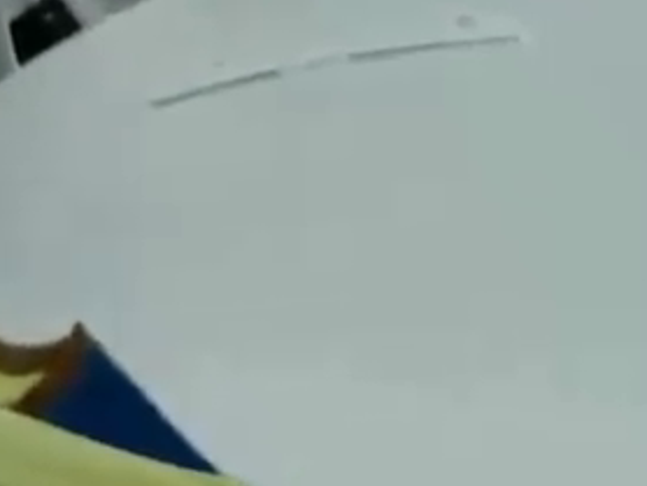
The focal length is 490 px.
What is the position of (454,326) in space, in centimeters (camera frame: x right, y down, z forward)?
(4.2, 2.6, 15.3)

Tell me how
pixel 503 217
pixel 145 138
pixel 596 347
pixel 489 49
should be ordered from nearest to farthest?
pixel 596 347, pixel 503 217, pixel 489 49, pixel 145 138

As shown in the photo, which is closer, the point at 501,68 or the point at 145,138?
the point at 501,68

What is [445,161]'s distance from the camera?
213mm

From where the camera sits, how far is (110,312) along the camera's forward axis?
21.7cm

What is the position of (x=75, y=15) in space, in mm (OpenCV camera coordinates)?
(-1313, -1341, 2321)

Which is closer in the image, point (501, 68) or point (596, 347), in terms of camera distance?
point (596, 347)

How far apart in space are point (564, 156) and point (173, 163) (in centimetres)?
22.6

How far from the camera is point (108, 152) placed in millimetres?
365

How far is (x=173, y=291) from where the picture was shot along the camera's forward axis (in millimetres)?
211

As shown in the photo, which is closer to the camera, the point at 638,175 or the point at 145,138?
the point at 638,175

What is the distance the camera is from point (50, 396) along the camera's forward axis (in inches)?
7.06

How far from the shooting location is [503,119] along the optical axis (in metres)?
0.22

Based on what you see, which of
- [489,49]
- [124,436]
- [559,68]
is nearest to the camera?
[124,436]

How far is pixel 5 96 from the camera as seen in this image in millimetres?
894

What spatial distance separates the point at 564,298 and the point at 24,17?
9.565ft

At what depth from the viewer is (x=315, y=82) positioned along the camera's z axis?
315 millimetres

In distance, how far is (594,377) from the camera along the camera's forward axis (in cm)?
12.4

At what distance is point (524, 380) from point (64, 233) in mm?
284

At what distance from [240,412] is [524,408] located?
0.09m

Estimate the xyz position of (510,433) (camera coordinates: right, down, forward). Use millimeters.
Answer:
(53, 50, 122)

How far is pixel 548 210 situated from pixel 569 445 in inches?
3.57

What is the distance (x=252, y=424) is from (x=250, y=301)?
2.16 inches
